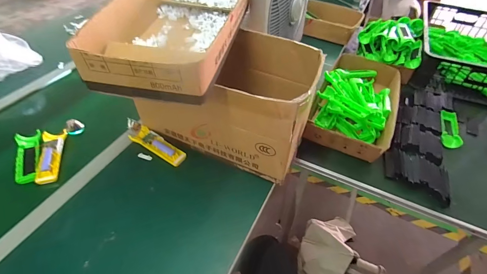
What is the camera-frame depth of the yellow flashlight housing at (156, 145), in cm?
68.6
